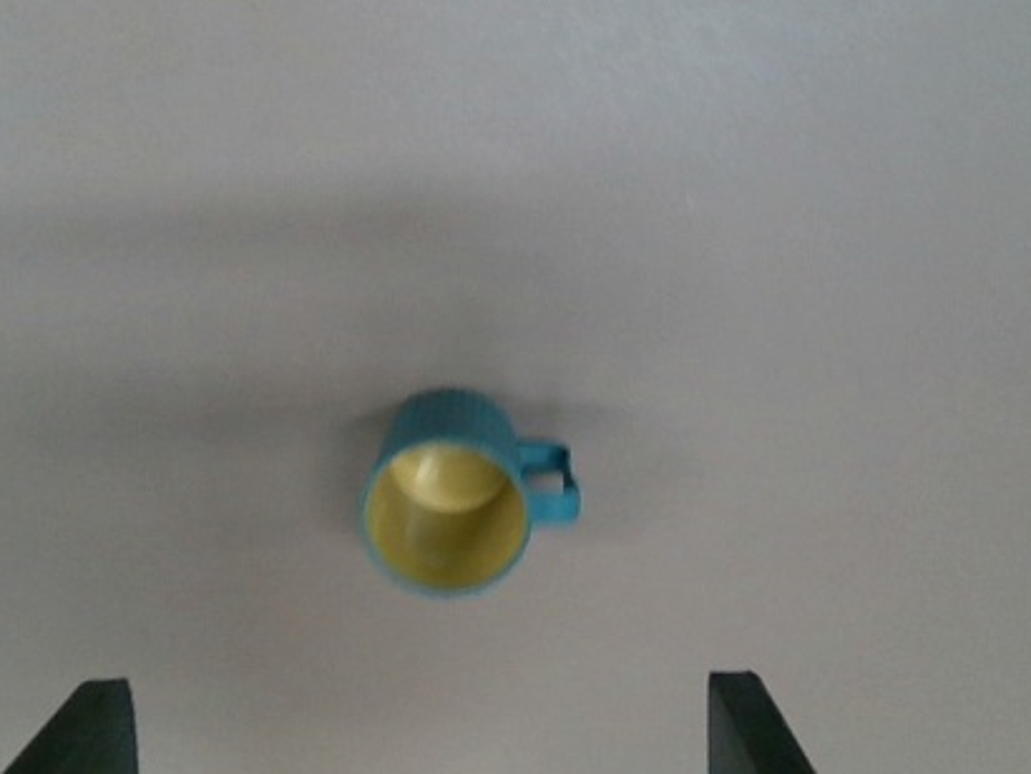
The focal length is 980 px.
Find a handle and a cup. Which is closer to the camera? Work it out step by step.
Handle: at (567, 503), depth ≈ 50.5 cm
Cup: at (456, 498), depth ≈ 55.7 cm
Compare the depths: 50.5 < 55.7
Closer to the camera: handle
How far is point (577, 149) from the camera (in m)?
0.518
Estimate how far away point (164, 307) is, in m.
0.541
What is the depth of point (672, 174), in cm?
51.9
